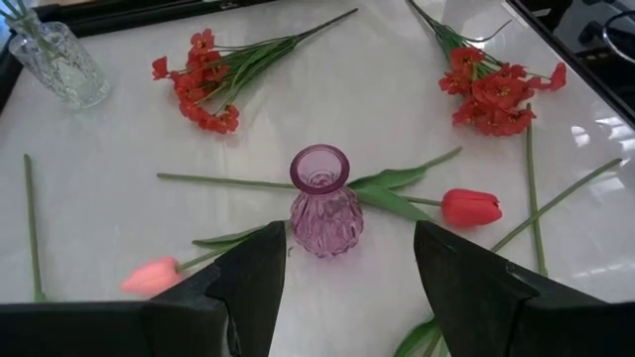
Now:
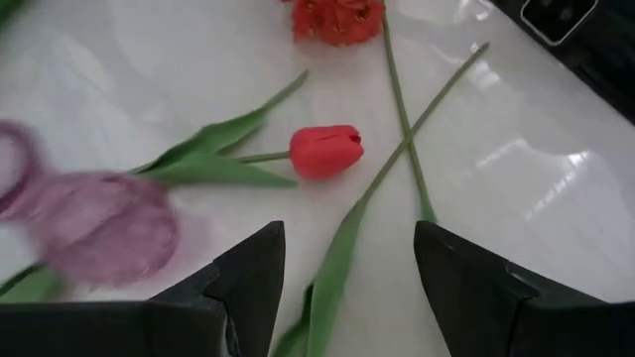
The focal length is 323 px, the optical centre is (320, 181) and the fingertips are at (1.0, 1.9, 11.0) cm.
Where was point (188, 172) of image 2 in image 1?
[364, 196]
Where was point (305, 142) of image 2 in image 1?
[458, 198]
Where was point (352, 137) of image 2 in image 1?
[494, 203]
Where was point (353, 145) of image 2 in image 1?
[495, 209]
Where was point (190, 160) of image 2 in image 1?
[372, 189]
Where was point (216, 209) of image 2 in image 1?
[380, 227]
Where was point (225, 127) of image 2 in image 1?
[397, 173]
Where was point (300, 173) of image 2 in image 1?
[446, 219]
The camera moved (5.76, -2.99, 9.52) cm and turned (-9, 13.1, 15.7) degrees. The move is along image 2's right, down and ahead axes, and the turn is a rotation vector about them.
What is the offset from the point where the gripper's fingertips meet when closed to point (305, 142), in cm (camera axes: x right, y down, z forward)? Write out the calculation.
In image 1: (458, 198)
Lens distortion: small
Without the rotation = (458, 198) rotated by (9, -13.1, -15.7) degrees = (372, 122)
Disparity in x = 372 - 305 = 67 px
Pixels from centre = 372 - 320 = 52 px
Depth = (focal length · move right - pixels from centre · move ahead) / disparity = (323 · 5.76 - 52 · 9.52) / 67 = (1860.48 - 495.04) / 67 = 1365.44 / 67 = 20.4 cm
Right of the camera = (x - centre x) · depth / focal length = (305 - 320) · 20.4 / 323 = -0.9 cm
Down from the camera = (y - centre y) · depth / focal length = (142 - 181) · 20.4 / 323 = -2.5 cm
From the fingertips = (right, down, depth) - fingertips = (-0.9, -2.5, 20.4) - (1.0, 1.9, 11.0) = (-1.9, -4.4, 9.4) cm
Would closing now pinch that exact spot? no
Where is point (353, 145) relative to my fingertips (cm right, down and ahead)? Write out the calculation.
In image 1: (495, 209)
Lens distortion: small
Without the rotation = (495, 209) rotated by (9, -13.1, -15.7) degrees = (405, 123)
Disparity in x = 405 - 353 = 52 px
Pixels from centre = 405 - 320 = 85 px
Depth = (focal length · move right - pixels from centre · move ahead) / disparity = (323 · 5.76 - 85 · 9.52) / 52 = (1860.48 - 809.2) / 52 = 1051.28 / 52 = 20.2 cm
Right of the camera = (x - centre x) · depth / focal length = (353 - 320) · 20.2 / 323 = 2.1 cm
Down from the camera = (y - centre y) · depth / focal length = (145 - 181) · 20.2 / 323 = -2.3 cm
From the fingertips = (right, down, depth) - fingertips = (2.1, -2.3, 20.2) - (1.0, 1.9, 11.0) = (1.1, -4.2, 9.2) cm
Would closing now pinch that exact spot? no
